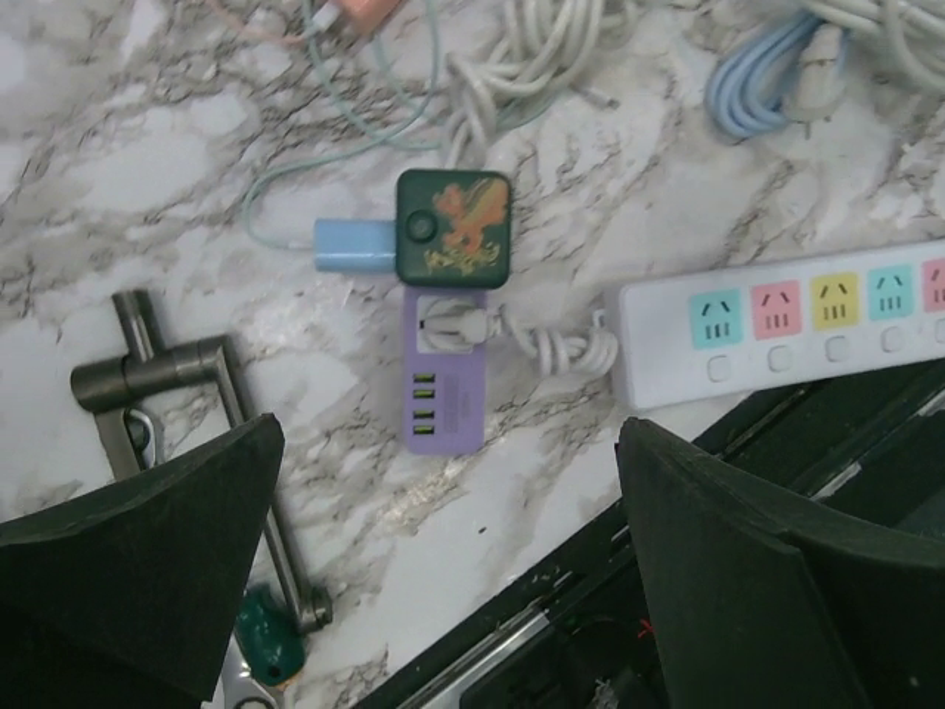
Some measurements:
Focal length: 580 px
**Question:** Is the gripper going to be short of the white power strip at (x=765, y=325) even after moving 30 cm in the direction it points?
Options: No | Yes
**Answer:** No

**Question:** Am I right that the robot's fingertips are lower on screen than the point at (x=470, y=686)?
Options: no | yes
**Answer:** no

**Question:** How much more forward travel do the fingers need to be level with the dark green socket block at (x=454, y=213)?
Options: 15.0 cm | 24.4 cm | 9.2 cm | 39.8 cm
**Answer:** 15.0 cm

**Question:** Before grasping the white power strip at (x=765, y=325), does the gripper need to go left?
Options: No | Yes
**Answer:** No

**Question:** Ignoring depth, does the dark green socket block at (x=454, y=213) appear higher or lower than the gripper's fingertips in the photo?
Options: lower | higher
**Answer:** higher

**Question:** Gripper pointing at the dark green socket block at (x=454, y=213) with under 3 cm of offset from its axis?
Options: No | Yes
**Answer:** No

